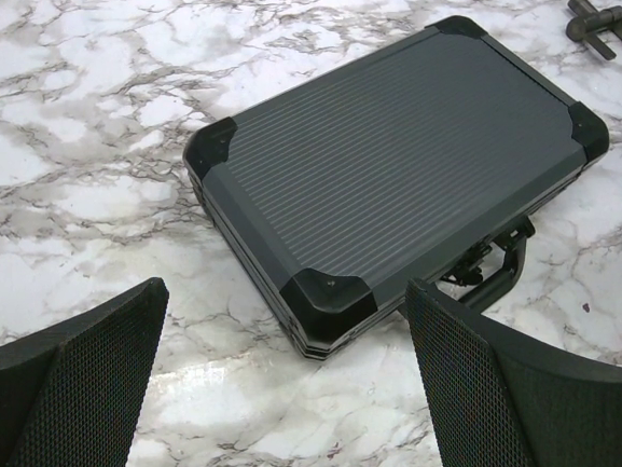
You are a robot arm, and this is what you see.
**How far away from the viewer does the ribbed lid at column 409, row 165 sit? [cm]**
34.8cm.

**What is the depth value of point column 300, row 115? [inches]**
14.2in.

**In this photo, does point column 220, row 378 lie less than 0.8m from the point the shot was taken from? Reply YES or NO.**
YES.

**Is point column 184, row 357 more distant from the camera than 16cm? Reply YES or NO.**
YES.

